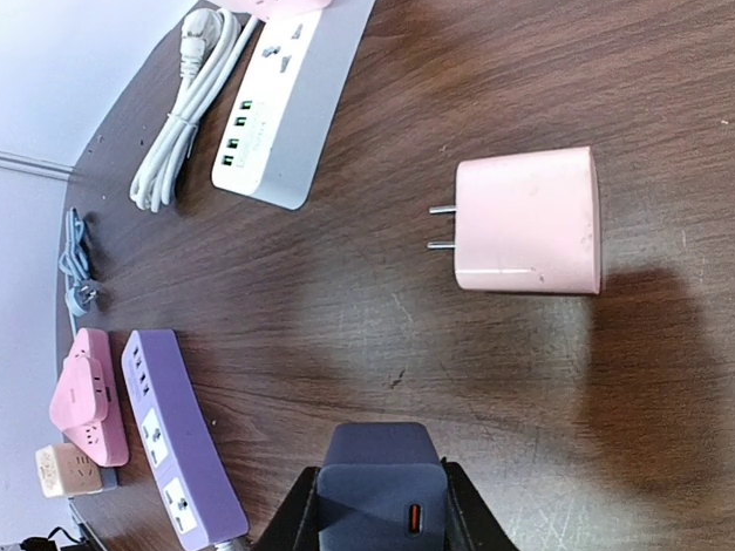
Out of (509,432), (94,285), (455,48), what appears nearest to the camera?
(509,432)

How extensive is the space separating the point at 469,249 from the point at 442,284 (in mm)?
36

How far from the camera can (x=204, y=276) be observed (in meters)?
0.251

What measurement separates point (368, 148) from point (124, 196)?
343 mm

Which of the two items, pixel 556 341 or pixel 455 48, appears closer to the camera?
pixel 556 341

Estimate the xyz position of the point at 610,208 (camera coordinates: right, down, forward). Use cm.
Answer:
(8.0, -2.2, 11.3)

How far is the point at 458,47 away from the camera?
0.497 feet

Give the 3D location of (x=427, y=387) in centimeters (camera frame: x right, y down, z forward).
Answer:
(2.3, 4.3, 14.8)

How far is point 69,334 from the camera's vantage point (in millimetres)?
530

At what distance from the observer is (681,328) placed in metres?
0.096

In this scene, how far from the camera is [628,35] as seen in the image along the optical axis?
107mm

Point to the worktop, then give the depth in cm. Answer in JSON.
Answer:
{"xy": [344, 310], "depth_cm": 17.6}

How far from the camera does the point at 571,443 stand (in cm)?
11.3

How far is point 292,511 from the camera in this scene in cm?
6.9

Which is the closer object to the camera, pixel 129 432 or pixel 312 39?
pixel 312 39

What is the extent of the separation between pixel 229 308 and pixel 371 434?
0.157 m

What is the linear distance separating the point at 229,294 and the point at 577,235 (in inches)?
7.70

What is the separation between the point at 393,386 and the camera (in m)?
0.157
